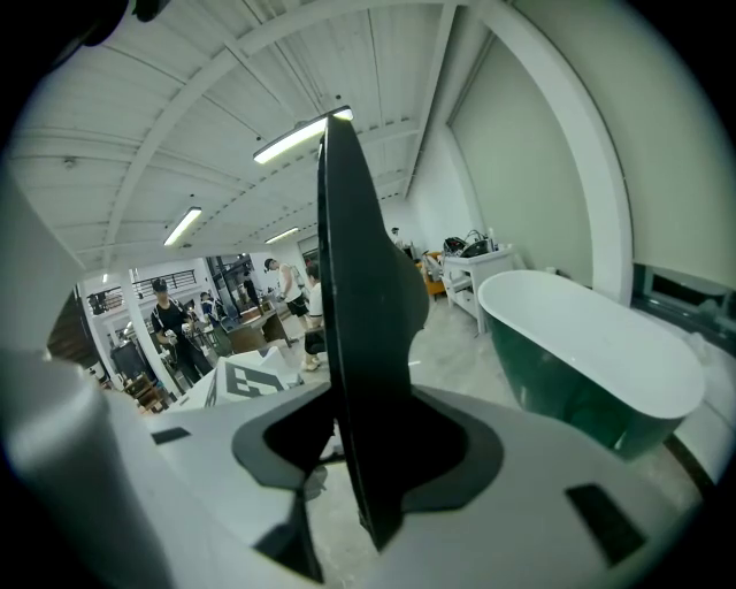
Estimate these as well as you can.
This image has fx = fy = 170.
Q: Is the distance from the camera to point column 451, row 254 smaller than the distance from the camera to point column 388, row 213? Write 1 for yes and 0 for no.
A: 1
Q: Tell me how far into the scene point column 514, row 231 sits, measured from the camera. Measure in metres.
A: 1.40 m
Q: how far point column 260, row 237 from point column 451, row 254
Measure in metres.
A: 4.92 m
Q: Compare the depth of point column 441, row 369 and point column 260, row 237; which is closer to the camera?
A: Point column 441, row 369
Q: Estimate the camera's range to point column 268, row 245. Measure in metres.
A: 4.69 m
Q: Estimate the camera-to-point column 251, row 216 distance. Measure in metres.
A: 3.33 m
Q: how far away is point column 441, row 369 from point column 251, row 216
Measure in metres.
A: 4.57 m
